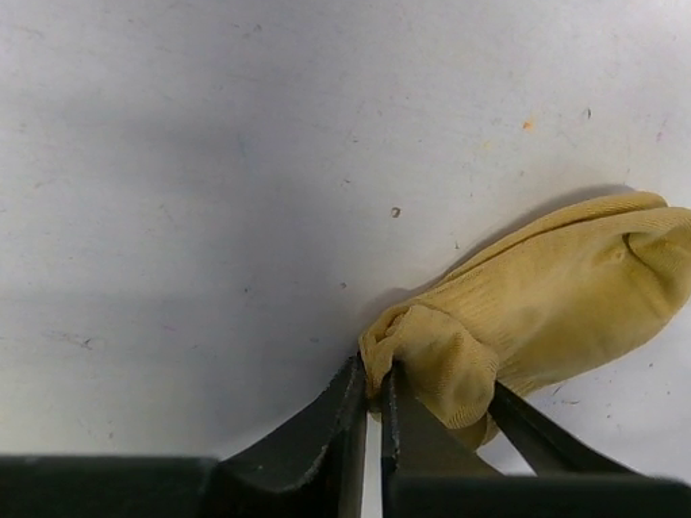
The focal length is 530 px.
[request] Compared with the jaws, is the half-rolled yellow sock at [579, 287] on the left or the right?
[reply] right
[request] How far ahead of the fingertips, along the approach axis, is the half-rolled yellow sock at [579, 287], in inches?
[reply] approximately 1.4 in
